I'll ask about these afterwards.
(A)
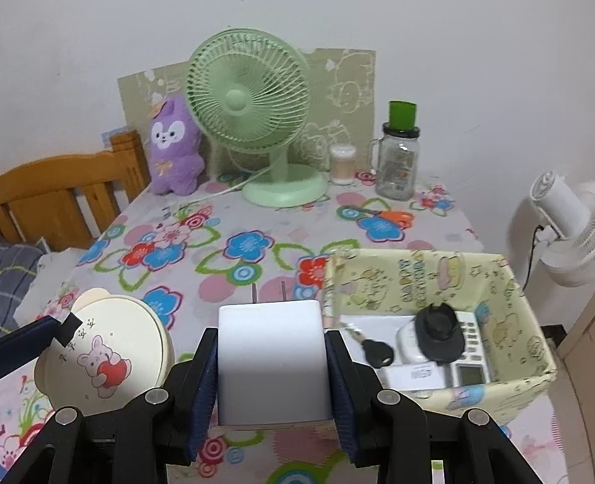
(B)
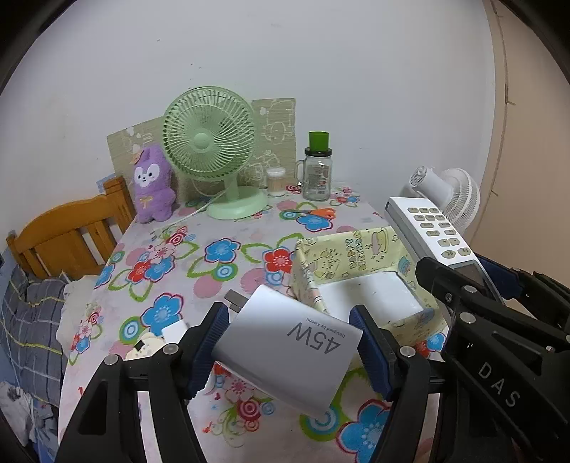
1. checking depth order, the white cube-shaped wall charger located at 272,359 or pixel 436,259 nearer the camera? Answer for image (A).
white cube-shaped wall charger located at 272,359
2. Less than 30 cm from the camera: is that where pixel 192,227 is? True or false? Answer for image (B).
false
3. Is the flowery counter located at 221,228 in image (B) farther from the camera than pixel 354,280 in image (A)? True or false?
true
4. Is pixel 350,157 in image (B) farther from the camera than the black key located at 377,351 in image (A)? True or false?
true
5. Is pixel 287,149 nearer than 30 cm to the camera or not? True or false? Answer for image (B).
false
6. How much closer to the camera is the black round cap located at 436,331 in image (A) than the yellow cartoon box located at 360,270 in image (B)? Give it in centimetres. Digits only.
5.5
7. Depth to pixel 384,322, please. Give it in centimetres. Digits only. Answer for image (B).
27.8
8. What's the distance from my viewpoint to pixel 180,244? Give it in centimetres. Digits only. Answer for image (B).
45.3
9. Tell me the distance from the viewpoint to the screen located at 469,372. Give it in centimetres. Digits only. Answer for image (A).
24.4
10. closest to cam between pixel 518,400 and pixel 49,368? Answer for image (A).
pixel 49,368
